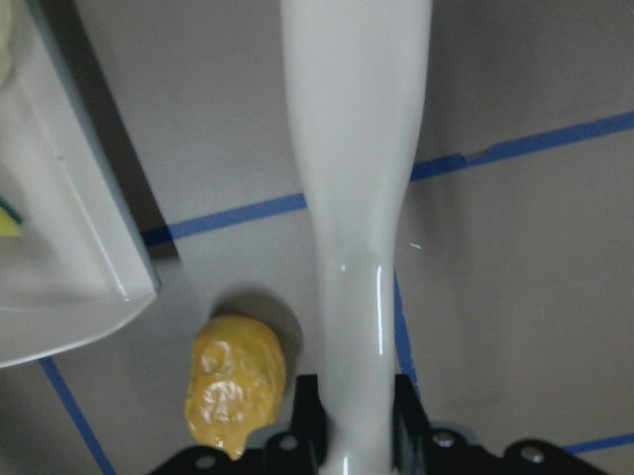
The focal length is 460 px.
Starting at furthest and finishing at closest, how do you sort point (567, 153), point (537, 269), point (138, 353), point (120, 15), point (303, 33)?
point (138, 353) → point (537, 269) → point (567, 153) → point (120, 15) → point (303, 33)

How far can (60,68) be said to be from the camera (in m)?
0.231

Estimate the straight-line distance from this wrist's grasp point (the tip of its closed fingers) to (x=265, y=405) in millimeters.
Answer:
128

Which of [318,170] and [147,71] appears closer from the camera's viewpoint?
[318,170]

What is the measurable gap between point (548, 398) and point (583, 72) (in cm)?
21.6

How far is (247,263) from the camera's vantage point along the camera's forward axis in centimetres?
28.4

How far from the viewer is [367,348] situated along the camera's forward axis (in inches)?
5.44

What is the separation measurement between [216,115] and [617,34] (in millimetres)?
214

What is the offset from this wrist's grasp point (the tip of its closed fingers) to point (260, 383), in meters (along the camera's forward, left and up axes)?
(0.110, 0.048, -0.028)

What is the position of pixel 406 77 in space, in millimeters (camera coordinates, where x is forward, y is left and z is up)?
(133, -24, 45)

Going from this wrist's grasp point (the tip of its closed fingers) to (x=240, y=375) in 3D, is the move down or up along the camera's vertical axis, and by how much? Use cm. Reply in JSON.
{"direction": "down", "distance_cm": 2.2}

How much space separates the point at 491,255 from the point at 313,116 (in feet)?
0.612

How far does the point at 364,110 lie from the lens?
0.132 m

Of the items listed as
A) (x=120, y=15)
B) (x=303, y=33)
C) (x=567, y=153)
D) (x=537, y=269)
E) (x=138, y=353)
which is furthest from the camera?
(x=138, y=353)

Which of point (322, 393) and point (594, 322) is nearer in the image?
point (322, 393)

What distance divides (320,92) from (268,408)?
0.206m

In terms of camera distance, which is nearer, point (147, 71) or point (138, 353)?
point (147, 71)

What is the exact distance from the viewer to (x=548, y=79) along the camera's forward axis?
0.243 m

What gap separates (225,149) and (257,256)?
0.222 ft

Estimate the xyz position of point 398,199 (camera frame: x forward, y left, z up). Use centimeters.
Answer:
(14.3, -2.4, 1.1)

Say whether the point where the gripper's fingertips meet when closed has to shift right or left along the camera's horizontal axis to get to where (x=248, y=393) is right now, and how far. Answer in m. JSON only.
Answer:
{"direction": "left", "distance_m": 0.055}

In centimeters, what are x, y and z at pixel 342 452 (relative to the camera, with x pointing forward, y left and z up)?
(13.8, -0.6, -6.6)

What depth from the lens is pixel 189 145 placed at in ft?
0.840

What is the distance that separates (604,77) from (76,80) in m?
0.281

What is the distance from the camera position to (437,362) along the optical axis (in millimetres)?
309

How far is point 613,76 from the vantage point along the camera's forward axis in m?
0.242

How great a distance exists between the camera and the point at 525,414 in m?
0.325
